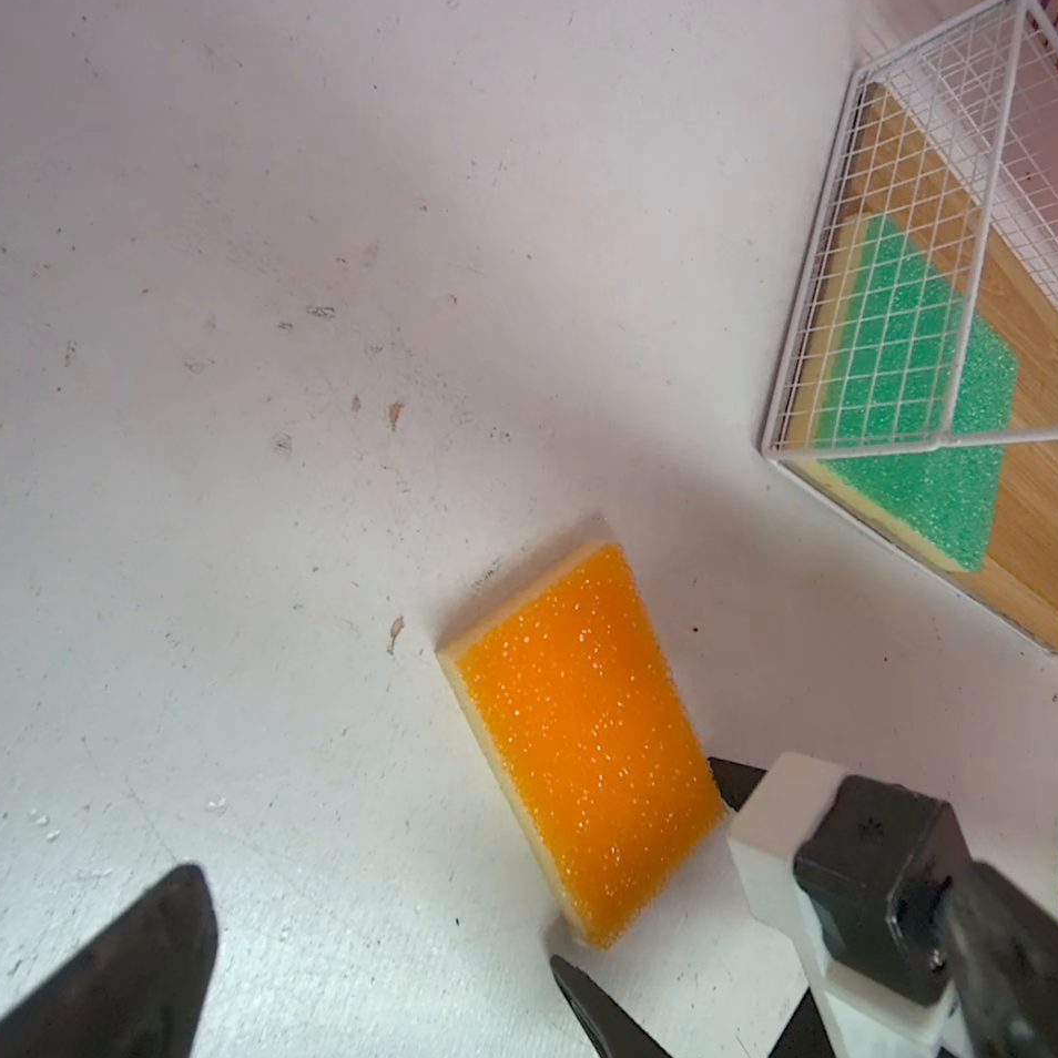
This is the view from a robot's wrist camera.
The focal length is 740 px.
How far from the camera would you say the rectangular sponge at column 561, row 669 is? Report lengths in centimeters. Roughly 25.0cm from the viewpoint.
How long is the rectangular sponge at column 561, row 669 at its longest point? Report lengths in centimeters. Roughly 11.9cm.
